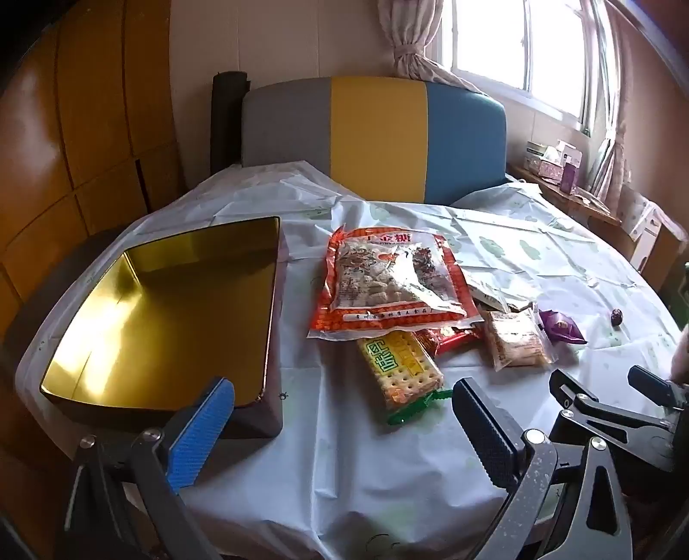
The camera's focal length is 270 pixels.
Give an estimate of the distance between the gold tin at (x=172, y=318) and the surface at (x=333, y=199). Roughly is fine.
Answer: 38 cm.
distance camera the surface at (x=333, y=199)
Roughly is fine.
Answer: 50 cm.
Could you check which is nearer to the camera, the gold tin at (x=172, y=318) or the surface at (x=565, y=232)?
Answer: The gold tin at (x=172, y=318).
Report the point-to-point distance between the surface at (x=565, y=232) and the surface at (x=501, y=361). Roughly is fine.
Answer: 57 cm.
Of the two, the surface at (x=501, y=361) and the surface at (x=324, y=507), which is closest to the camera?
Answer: The surface at (x=324, y=507).
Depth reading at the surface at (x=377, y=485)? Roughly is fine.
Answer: 14 cm.
